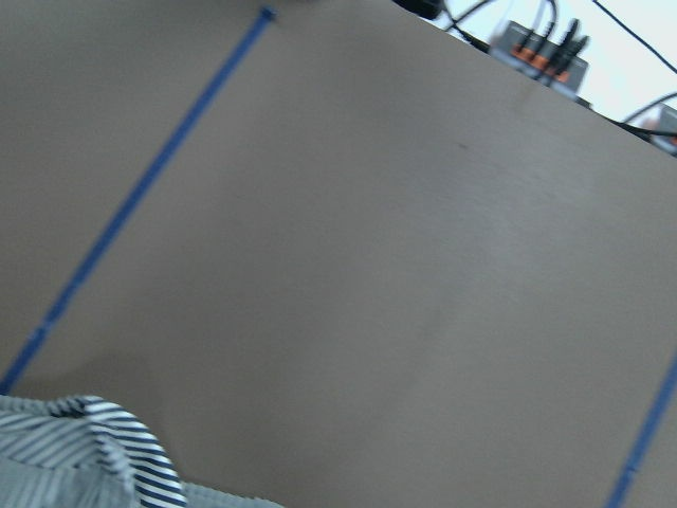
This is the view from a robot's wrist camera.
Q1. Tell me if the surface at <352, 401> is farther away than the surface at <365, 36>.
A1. Nope

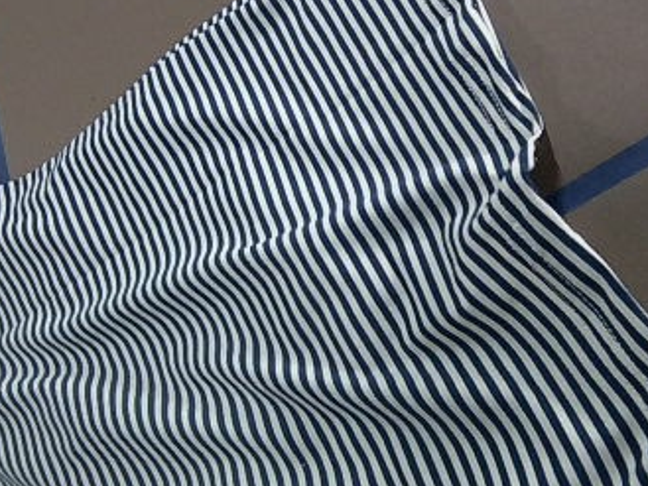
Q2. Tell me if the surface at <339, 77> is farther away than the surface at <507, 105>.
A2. Yep

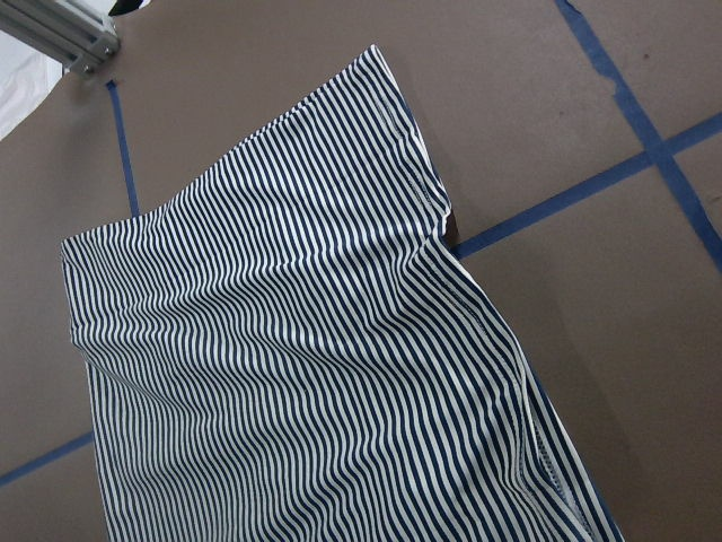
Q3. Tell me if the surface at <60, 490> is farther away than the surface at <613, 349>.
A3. Yep

